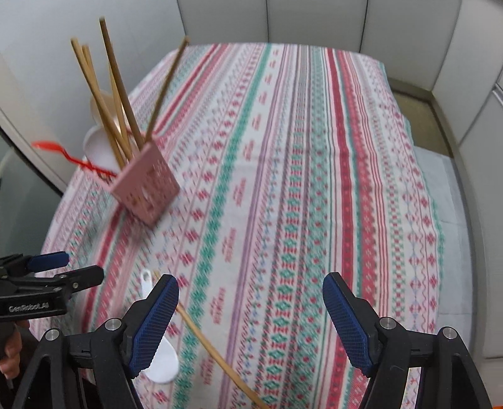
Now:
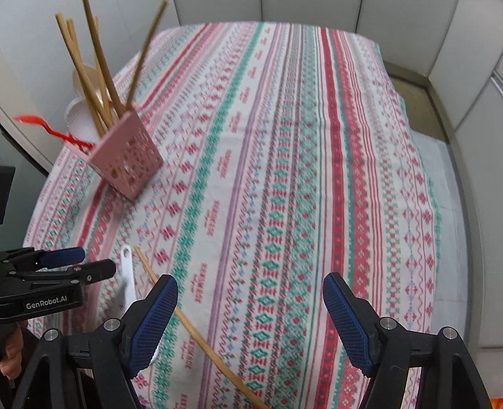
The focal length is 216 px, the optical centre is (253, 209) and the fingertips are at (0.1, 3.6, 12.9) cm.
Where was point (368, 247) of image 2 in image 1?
[375, 271]
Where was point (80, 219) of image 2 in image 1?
[98, 242]
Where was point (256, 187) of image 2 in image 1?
[270, 215]
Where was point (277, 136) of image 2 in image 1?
[289, 164]
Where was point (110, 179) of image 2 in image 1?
[129, 206]
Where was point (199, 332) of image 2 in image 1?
[217, 351]
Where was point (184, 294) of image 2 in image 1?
[204, 317]
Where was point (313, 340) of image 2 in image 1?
[324, 357]
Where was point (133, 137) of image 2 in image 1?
[153, 166]
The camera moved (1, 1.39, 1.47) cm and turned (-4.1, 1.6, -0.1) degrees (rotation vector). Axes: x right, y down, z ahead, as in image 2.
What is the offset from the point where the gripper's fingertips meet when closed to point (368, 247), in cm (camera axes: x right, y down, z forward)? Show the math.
Match in image 1: (375, 271)
Lens distortion: too large to triangulate
Depth ~ 20.5 cm
Right of the camera ~ 12.3 cm
Down from the camera ~ 4.1 cm
Offset = (right, down, depth) - fingertips = (12.3, 4.1, 20.5) - (0.1, 3.6, 12.9) = (12.2, 0.5, 7.6) cm
Would the fingertips close on that exact spot? no
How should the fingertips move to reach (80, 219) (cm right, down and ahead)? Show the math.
Match in image 1: (98, 242)
Lens distortion: too large to triangulate
Depth ~ 22.4 cm
Right of the camera ~ -23.3 cm
Down from the camera ~ 1.4 cm
Offset = (right, down, depth) - fingertips = (-23.3, 1.4, 22.4) - (0.1, 3.6, 12.9) = (-23.4, -2.2, 9.5) cm
Would the fingertips close on that exact spot? no
